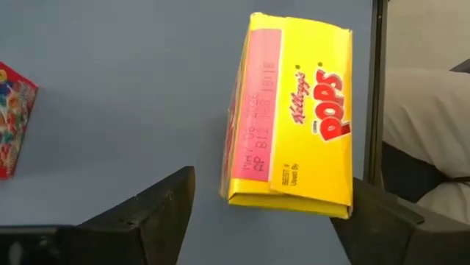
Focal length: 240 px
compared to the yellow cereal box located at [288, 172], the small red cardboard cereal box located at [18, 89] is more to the left in this shot.
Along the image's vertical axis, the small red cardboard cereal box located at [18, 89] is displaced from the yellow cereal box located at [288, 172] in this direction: up.
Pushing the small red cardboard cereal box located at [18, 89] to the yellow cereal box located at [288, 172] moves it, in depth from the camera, closer
